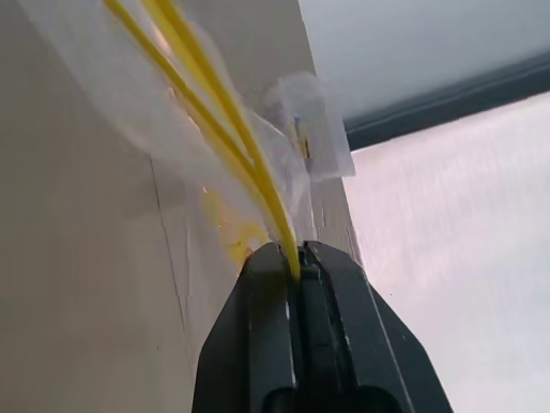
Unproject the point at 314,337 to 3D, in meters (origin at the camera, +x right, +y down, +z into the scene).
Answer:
(0.006, 0.021, 0.067)

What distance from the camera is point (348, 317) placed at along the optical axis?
0.07 meters

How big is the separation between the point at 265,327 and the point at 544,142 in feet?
2.57

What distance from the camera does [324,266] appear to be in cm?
7.9

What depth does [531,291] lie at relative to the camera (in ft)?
2.31

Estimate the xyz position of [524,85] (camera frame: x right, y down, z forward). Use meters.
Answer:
(0.410, -0.200, 0.721)

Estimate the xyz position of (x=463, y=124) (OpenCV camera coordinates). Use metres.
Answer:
(0.331, -0.145, 0.766)

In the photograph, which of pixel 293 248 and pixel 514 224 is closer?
pixel 293 248

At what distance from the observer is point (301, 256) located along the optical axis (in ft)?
0.27

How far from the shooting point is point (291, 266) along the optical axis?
7.9 centimetres

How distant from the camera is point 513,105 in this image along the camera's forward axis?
2.394 feet

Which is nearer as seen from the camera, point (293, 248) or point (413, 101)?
point (293, 248)

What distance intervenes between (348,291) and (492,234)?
756mm

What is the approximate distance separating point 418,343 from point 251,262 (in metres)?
0.03

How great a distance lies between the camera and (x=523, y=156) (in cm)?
72.2

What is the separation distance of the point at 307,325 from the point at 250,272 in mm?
15

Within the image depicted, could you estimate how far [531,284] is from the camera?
0.71 meters

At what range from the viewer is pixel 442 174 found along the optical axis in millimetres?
783

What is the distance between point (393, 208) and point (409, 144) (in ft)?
0.40
